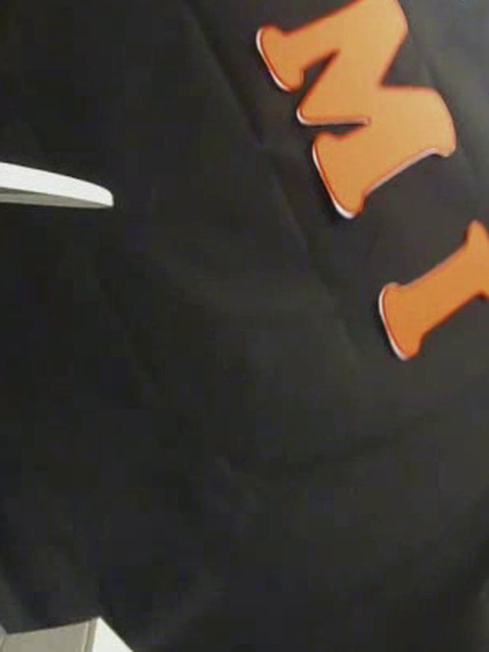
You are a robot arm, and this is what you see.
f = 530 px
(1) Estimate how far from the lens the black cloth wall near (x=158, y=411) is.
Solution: I'd estimate 40.6 inches.
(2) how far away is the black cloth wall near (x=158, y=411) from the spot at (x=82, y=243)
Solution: They're about 14.4 inches apart.
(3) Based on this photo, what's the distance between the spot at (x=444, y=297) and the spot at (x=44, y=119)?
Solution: Best guess: 38.7 inches.
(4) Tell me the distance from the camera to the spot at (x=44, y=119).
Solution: 35.5 inches.
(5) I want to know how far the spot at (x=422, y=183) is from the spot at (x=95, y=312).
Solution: roughly 30.1 inches
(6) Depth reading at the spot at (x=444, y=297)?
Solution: Depth: 40.7 inches.
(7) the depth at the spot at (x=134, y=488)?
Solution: I'd say 42.1 inches.
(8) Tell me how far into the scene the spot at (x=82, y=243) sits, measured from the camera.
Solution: Its depth is about 37.3 inches.
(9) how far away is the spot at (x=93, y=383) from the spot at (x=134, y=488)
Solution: Best guess: 9.8 inches.
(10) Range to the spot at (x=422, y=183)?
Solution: About 38.4 inches from the camera.
